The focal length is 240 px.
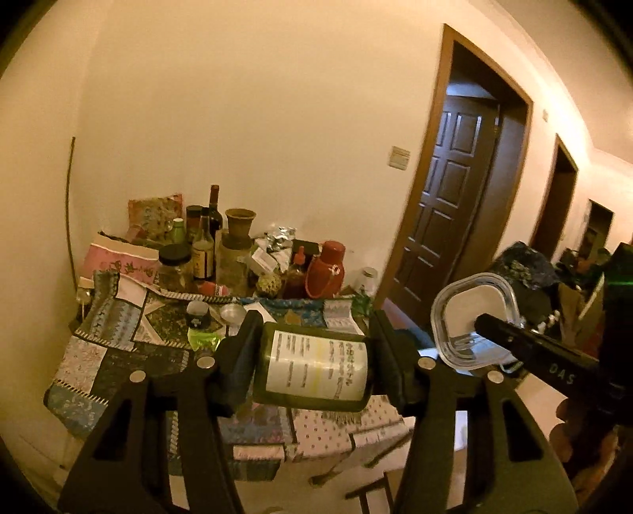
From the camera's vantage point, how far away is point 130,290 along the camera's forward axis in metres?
0.454

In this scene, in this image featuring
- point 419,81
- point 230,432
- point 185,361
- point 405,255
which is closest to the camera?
point 230,432

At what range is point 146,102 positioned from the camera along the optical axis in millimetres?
537

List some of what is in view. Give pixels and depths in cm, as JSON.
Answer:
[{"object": "clay pot", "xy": [239, 225], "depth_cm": 57.5}, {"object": "green wrapper", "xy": [204, 336], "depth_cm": 46.7}, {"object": "patchwork cloth", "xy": [119, 356], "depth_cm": 34.2}, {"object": "red flask", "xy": [328, 269], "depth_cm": 62.6}, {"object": "dark green bottle", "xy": [317, 366], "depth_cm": 8.9}]

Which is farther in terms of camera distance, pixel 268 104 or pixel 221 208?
pixel 221 208

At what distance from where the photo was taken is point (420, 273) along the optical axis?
1.773 m

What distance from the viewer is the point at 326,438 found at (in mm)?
330

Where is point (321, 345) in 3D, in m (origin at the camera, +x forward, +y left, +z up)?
(0.096, -0.002, -0.038)

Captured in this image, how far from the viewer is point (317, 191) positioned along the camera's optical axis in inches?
33.49

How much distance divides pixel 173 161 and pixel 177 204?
146mm

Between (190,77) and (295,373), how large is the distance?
0.865 m

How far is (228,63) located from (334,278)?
753 millimetres

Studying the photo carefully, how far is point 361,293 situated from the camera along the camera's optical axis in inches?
39.84

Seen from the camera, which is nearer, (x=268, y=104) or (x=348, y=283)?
(x=268, y=104)

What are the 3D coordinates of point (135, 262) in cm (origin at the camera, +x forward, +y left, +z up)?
(51.9, 48.6, -2.3)

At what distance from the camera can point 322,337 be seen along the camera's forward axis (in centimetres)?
10.0

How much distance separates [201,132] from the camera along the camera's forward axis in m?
0.651

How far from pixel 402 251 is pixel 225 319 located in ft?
2.693
